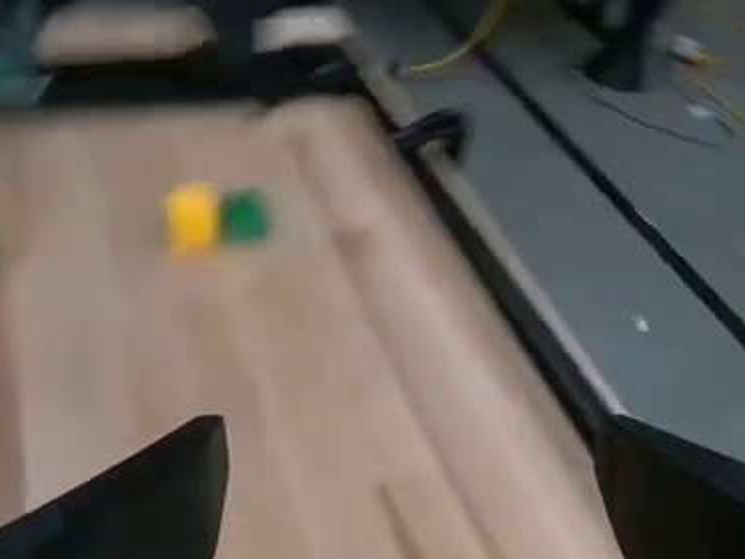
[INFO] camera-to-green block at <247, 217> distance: 19.0 in
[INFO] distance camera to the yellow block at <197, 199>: 18.4 in
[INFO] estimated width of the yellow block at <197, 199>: 1.4 in
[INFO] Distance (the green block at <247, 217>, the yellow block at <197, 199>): 1.5 in
